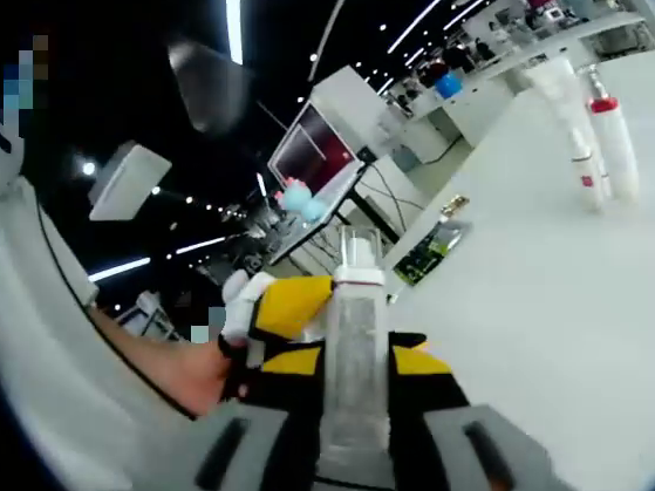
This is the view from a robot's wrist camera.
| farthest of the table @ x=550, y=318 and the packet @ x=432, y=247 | The packet |
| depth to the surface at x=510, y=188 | 348 millimeters |
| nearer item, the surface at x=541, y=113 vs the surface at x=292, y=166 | The surface at x=541, y=113 |
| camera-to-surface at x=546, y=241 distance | 213 millimeters |
